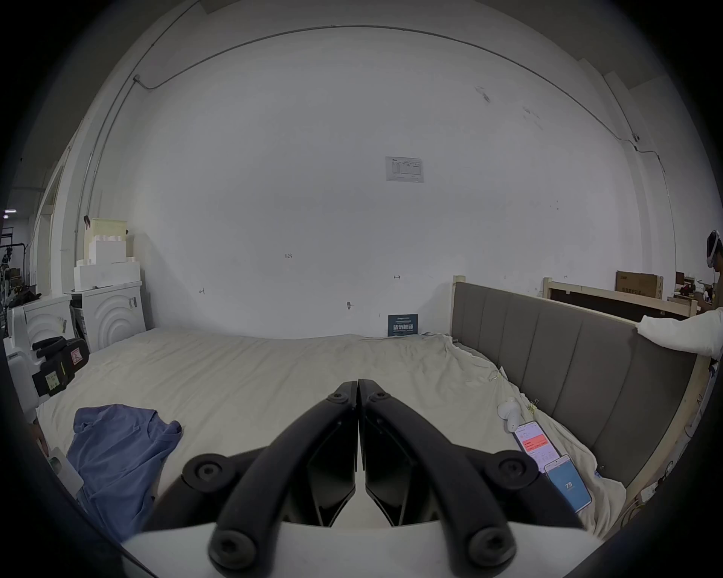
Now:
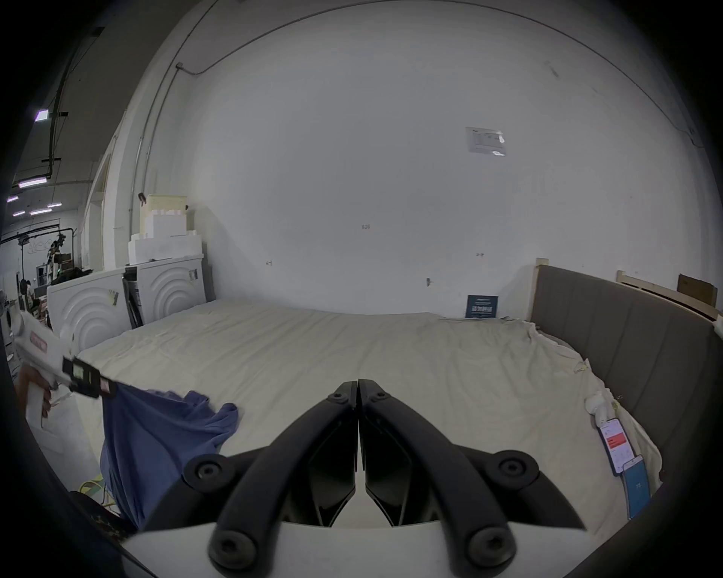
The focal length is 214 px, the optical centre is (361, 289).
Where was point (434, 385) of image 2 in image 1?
hidden
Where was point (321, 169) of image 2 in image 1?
[249, 200]
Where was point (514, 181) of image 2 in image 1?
[431, 206]
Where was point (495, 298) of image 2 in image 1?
[415, 316]
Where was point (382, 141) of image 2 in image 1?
[306, 173]
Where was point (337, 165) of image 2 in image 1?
[264, 195]
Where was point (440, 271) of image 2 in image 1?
[359, 295]
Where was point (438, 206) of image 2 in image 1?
[355, 233]
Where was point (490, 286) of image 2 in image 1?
[410, 305]
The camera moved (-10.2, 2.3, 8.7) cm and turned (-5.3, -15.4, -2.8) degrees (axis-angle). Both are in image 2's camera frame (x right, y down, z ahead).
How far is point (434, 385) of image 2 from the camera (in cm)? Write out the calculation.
In image 1: hidden, so can't triangulate
Depth by eye ≈ 51.3 cm
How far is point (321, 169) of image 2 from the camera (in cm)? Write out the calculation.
In image 1: (249, 200)
Lens distortion: too large to triangulate
Depth by eye ≈ 109.7 cm
